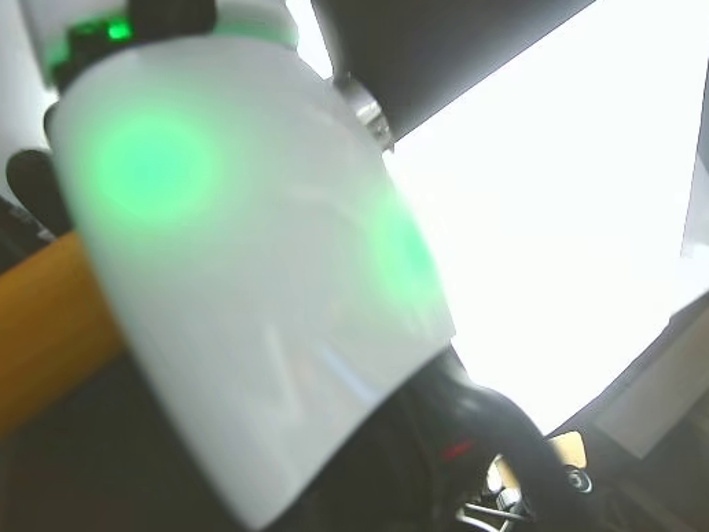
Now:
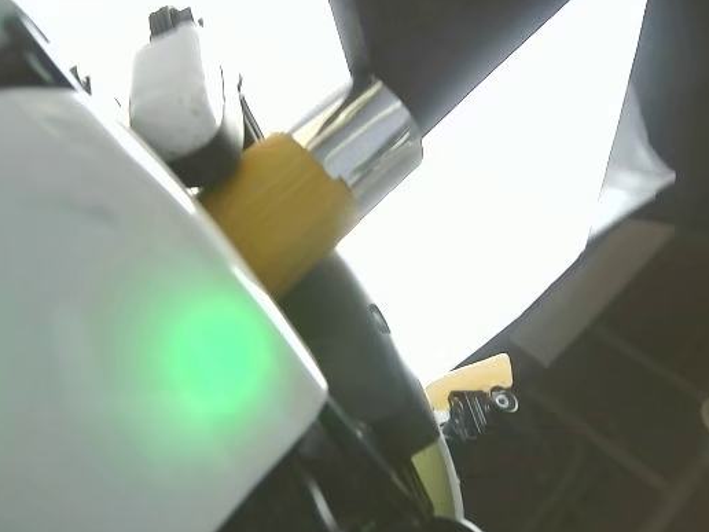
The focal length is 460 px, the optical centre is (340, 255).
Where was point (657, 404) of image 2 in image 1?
out of view
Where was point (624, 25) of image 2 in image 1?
[683, 109]
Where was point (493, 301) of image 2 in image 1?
[568, 379]
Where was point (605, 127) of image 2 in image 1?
[674, 203]
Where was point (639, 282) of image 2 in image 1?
out of view
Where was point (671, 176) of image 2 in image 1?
out of view
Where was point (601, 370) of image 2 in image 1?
[708, 467]
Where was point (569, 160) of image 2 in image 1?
[638, 236]
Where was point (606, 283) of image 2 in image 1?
[703, 366]
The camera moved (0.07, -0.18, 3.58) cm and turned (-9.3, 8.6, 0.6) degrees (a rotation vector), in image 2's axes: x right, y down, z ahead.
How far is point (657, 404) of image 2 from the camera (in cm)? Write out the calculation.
Match in image 1: out of view, so can't triangulate
Depth by eye ~ 205.2 cm
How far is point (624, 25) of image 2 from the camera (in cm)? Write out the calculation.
Match in image 1: (683, 109)
Lens distortion: too large to triangulate
Depth by eye ~ 44.2 cm
